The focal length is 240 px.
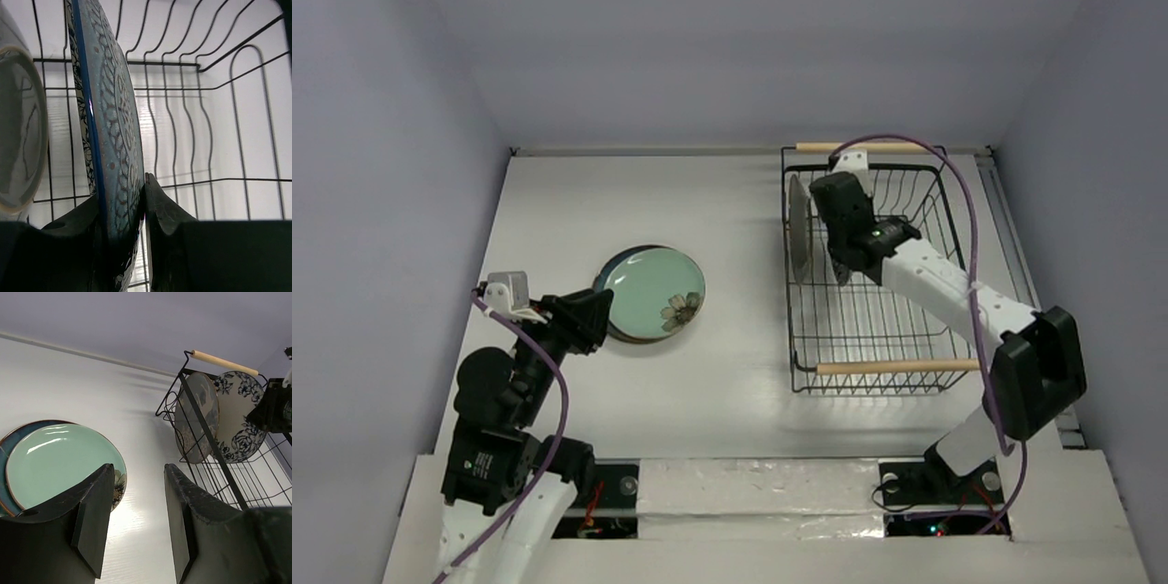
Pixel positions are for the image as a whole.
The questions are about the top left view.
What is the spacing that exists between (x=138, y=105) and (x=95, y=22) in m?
0.246

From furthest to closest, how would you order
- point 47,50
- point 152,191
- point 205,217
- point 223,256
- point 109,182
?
point 205,217
point 47,50
point 152,191
point 109,182
point 223,256

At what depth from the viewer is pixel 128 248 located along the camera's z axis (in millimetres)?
91

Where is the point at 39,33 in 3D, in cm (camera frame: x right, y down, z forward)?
(-13.5, -14.2, 30.0)

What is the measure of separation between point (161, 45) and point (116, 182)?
31.8cm

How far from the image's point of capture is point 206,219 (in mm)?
356

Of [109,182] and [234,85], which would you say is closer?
[109,182]

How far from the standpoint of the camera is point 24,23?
0.974 ft

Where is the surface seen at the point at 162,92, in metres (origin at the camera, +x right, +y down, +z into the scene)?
(0.024, -0.077, 0.349)

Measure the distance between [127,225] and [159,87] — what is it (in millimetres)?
284

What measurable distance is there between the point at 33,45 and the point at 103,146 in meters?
0.283

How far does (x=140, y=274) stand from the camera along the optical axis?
313 mm

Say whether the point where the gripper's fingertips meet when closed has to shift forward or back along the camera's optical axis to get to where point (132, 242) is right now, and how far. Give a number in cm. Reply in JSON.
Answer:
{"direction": "back", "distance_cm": 5.4}

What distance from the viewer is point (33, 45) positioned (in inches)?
11.70

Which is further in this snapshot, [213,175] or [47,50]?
[213,175]

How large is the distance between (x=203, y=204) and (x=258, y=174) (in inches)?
4.44

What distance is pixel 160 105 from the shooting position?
1.135 ft

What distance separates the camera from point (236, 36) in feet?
1.320

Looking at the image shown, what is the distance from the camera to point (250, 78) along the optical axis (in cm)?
40.5

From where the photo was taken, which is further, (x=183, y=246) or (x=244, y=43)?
(x=244, y=43)

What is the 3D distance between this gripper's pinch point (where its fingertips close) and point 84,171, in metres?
0.170

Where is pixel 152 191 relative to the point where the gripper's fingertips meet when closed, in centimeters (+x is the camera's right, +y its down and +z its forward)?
(1.1, 0.1, -3.7)

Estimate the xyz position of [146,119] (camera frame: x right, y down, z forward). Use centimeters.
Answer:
(0.1, -3.8, 33.7)

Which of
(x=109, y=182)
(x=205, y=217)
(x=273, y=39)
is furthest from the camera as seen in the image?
(x=273, y=39)

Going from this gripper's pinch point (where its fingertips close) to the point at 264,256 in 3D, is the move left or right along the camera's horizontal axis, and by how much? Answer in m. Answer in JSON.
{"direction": "right", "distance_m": 0.024}

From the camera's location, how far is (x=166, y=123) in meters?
0.346

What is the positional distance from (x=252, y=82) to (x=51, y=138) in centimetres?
33.1
